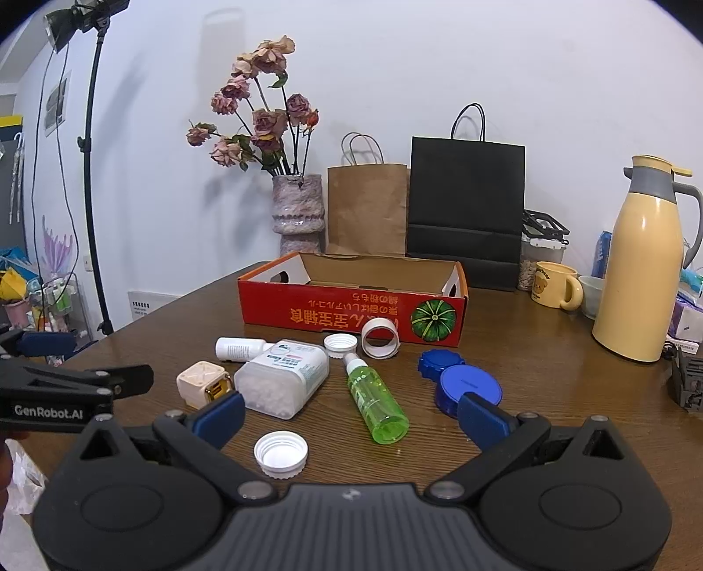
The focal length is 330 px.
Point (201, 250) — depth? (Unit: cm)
approximately 102.9 cm
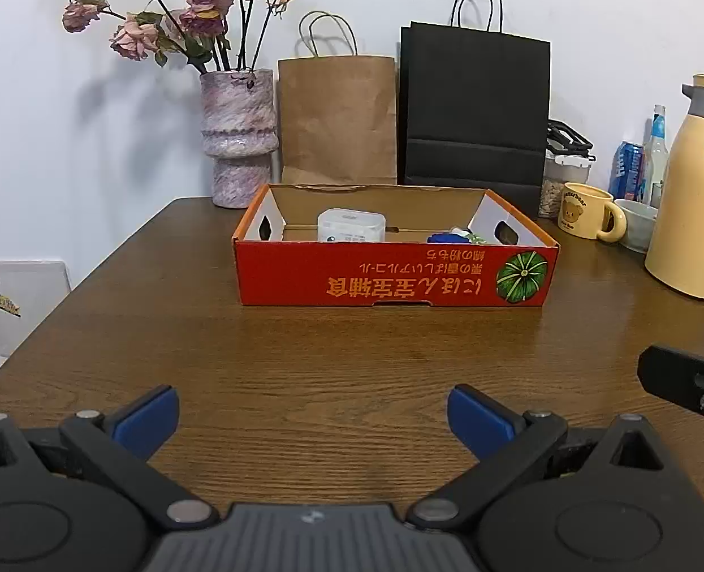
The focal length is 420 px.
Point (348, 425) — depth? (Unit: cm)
approximately 28.2 cm
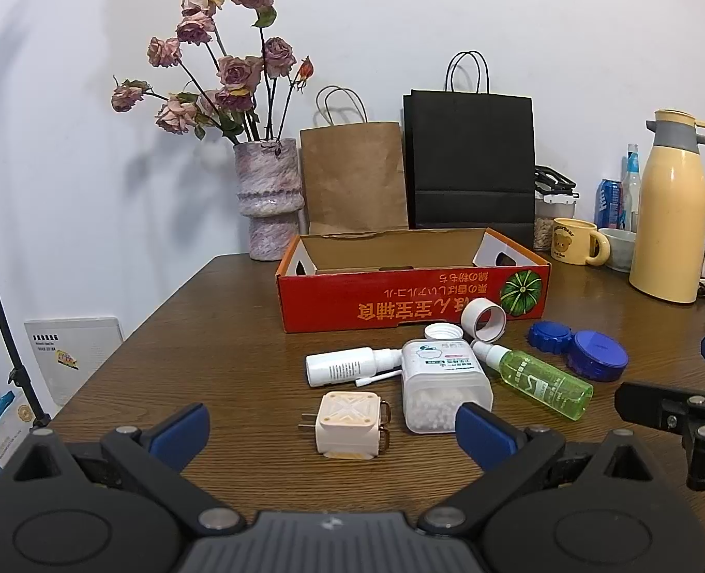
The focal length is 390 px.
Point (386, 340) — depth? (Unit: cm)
approximately 42.8 cm
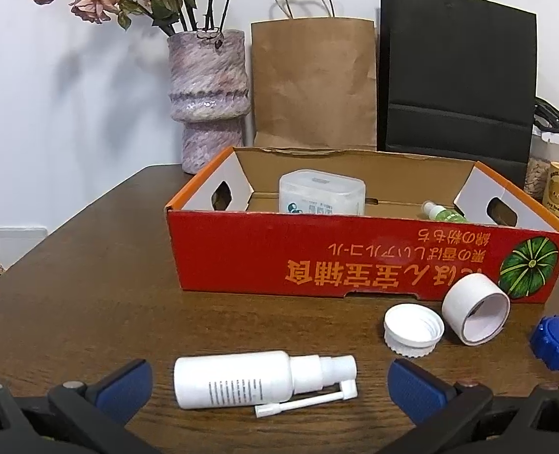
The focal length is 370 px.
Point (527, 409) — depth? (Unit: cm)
approximately 7.1 cm
